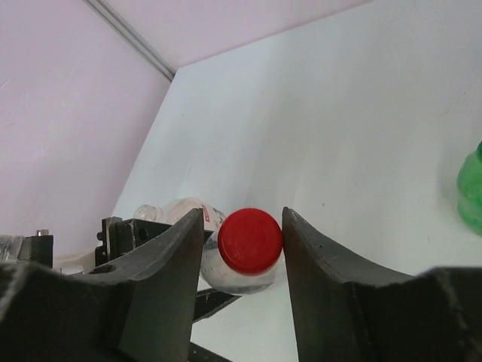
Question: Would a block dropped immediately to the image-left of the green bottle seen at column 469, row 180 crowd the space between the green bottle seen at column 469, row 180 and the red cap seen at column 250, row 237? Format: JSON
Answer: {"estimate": "yes"}

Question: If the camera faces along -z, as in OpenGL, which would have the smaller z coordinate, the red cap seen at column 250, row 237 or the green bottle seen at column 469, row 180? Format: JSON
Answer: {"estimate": "the green bottle"}

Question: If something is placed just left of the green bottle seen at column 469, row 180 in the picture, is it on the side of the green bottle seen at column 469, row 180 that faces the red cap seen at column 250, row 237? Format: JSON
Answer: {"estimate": "yes"}

